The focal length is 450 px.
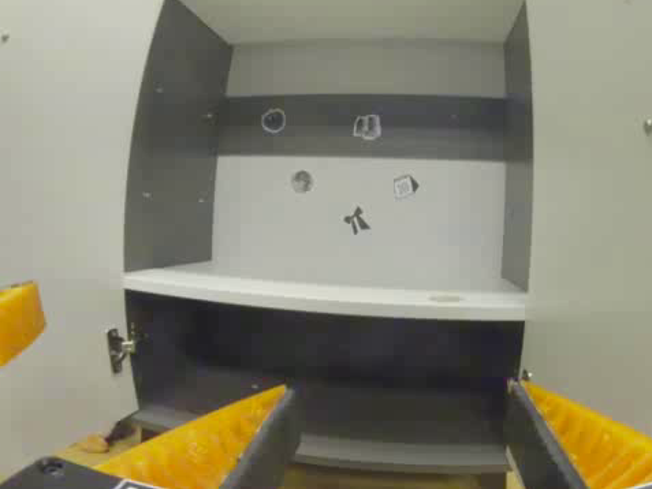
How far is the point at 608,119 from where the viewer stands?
218 mm

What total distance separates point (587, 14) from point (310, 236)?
0.562m

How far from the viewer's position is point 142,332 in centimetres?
54.3

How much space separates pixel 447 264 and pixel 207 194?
0.420 meters

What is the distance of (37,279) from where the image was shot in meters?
0.362

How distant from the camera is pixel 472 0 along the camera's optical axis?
19.50 inches

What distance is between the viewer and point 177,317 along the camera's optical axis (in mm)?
639

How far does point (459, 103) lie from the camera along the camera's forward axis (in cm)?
64.9

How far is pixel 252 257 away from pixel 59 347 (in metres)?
0.408

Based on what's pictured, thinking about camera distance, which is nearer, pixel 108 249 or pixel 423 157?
pixel 108 249

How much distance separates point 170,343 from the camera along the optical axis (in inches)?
24.24

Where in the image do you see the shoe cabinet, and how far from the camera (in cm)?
(353, 295), 44.8 cm

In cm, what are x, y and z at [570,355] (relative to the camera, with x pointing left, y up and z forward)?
(-16.7, -9.2, 26.2)

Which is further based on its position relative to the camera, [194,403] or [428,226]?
[428,226]

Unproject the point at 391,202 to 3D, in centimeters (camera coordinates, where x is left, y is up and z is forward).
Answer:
(-10.4, 7.5, 68.9)

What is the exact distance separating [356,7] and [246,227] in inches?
17.46

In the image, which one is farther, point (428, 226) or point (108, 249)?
point (428, 226)

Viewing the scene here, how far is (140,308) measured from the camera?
0.540 m
